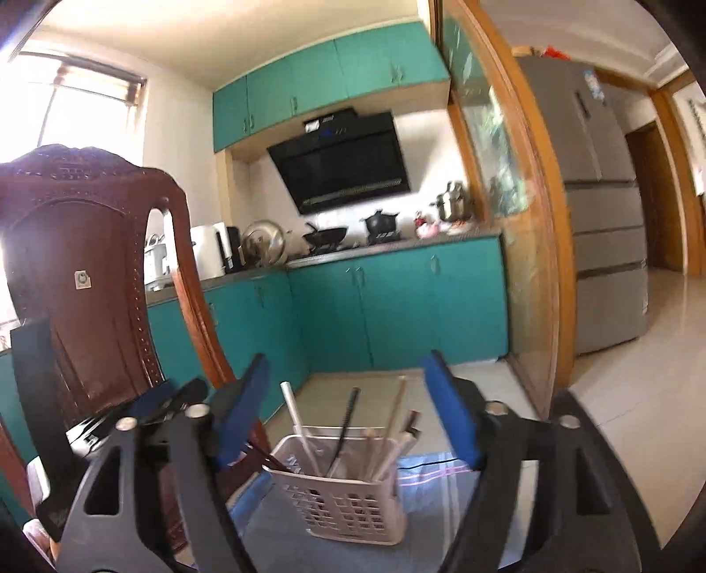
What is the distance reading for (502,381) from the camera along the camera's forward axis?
1.283 metres

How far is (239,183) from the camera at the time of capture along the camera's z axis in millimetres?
2096

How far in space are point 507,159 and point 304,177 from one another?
1443 mm

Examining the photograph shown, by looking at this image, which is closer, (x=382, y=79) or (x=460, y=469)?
(x=460, y=469)

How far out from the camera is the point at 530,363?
3.584 ft

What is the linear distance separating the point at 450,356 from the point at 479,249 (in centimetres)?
67.7

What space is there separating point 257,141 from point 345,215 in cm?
96.3

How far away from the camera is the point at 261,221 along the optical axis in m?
1.800

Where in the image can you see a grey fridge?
(608, 220)

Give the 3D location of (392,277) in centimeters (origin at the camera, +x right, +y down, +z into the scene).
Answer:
(25.3, -5.6, 158.1)

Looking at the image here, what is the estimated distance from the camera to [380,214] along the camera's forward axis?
5.841 ft

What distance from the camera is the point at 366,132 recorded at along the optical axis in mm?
1644

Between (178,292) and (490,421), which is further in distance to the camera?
(178,292)

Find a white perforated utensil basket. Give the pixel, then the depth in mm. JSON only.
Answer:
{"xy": [349, 507], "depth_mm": 234}

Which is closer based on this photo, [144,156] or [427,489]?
[427,489]

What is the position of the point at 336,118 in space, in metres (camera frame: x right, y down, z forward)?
(-0.091, -1.236, 1.723)

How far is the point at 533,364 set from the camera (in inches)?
41.21

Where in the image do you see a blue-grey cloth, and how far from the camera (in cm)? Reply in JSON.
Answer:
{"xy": [441, 507], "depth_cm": 27.0}

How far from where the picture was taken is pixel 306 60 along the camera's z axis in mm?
1531

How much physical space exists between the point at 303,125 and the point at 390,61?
0.836 meters

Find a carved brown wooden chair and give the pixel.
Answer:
(88, 264)
